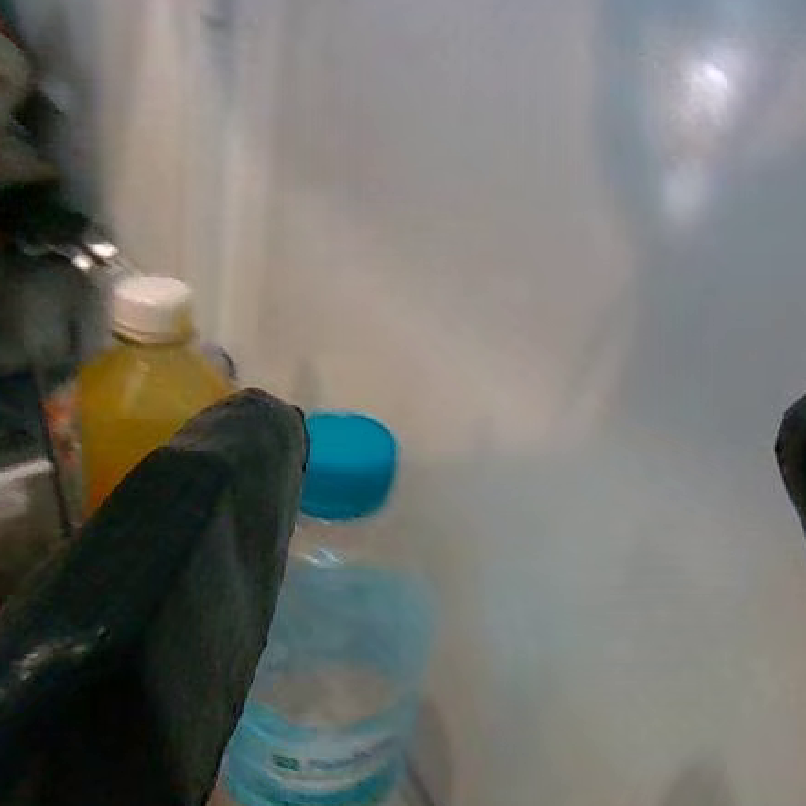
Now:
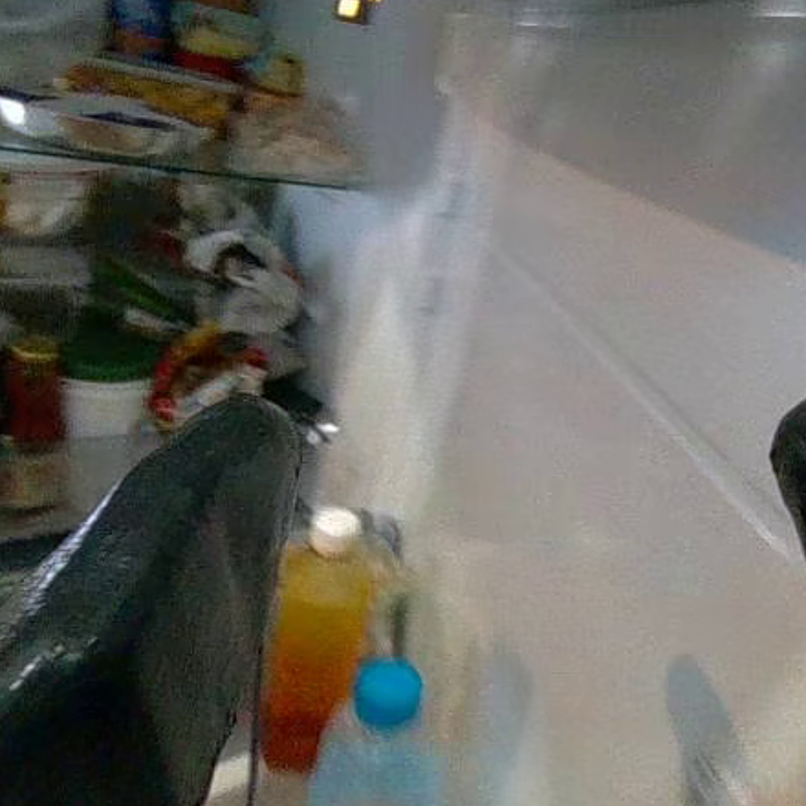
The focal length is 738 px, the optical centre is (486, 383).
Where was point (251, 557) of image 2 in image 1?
on the gripper
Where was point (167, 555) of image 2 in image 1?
on the gripper
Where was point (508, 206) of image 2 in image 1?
out of view
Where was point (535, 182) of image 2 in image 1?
out of view
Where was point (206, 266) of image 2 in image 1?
out of view
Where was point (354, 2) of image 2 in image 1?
out of view
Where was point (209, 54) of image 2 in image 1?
out of view
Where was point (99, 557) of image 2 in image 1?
on the gripper
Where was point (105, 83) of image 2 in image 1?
out of view
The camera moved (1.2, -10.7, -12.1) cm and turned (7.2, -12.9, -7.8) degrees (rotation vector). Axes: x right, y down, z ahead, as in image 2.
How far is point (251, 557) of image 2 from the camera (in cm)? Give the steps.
Match in image 1: it moves with the camera, so can't triangulate
Estimated depth ≈ 8.1 cm
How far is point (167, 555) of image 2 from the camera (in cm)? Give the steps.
Match in image 1: it moves with the camera, so can't triangulate
Estimated depth ≈ 6.2 cm
